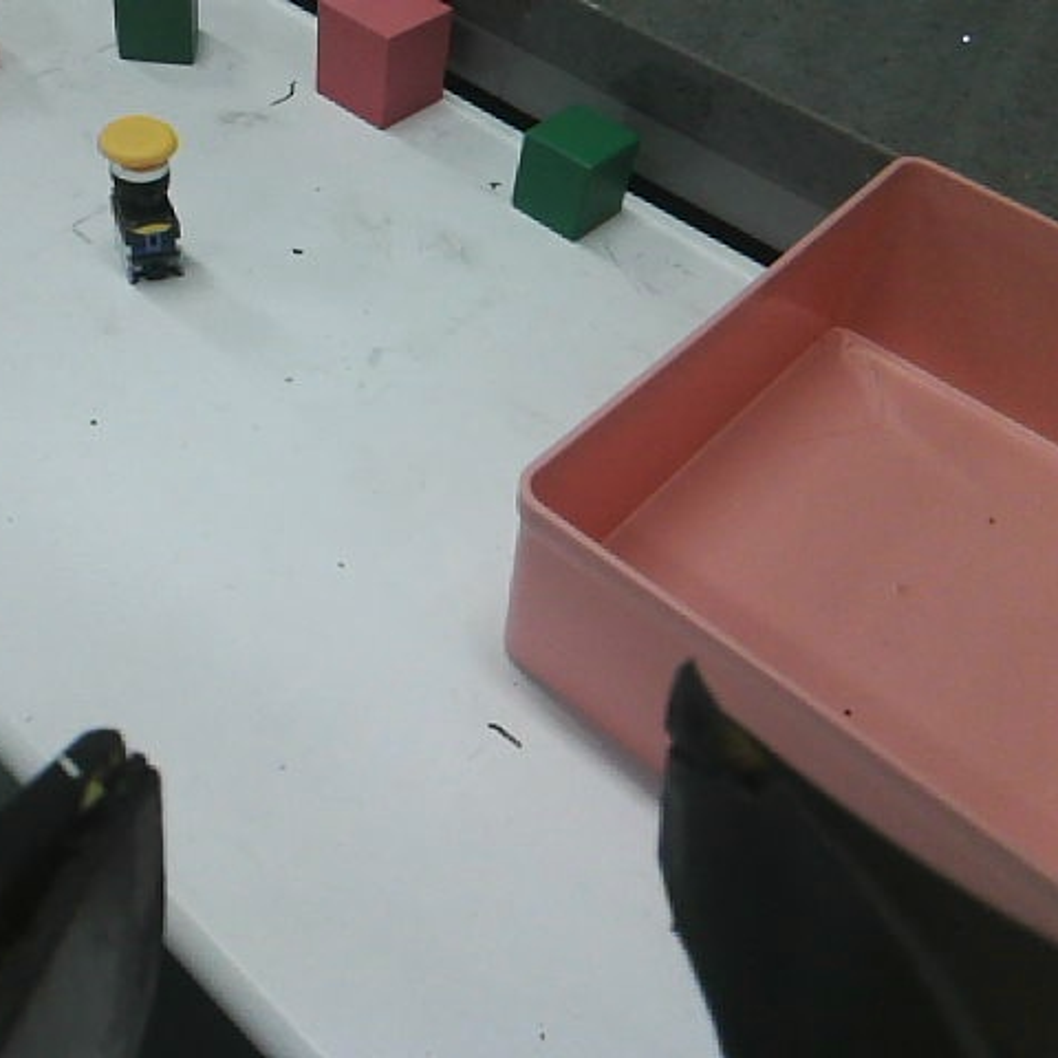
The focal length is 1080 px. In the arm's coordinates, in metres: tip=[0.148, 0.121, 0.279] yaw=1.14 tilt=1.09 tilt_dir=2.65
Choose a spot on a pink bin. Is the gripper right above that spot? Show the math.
Pink bin: pixel (834, 508)
Where the gripper would land: below the image
Error right in the image ≈ 0.231 m
Error up in the image ≈ 0.280 m
Image right, in the arm's axes = (cos(yaw), sin(yaw)) = (cos(1.14), sin(1.14)) = (0.418, 0.909)
Image up, in the arm's axes = (-sin(yaw), cos(yaw)) = (-0.909, 0.418)
Move = error right · image right + error up · image up = 0.231 · (0.418, 0.909) + 0.280 · (-0.909, 0.418) = (-0.158, 0.327) m
Goal = tip + move = (0.148, 0.121) + (-0.158, 0.327) = (-0.010, 0.448) m
Distance to move = √((-0.158)² + 0.327²) = 0.363 m
Lined up (within 0.02 m)? 0.363 ≥ 0.02, so no
